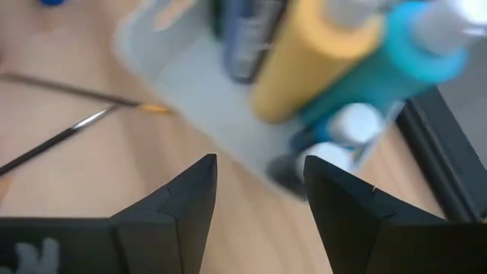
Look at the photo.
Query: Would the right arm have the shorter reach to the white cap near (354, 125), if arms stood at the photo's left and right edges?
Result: yes
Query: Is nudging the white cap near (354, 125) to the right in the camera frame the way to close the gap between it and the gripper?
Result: no
